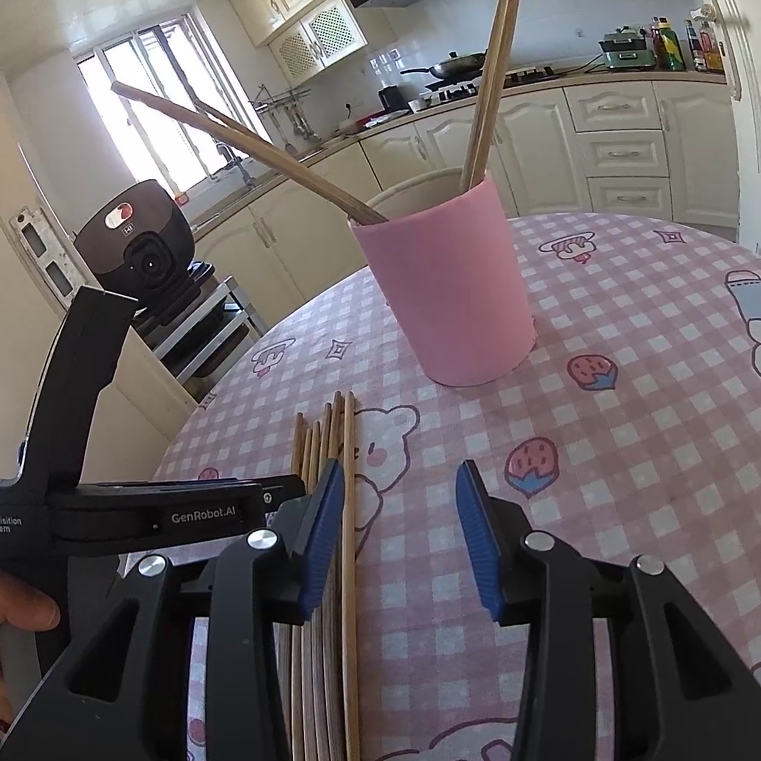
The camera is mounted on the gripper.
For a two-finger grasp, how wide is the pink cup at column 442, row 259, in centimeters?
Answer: Around 7.3 cm across.
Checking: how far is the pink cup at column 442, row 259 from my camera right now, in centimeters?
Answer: I'd estimate 16.7 cm.
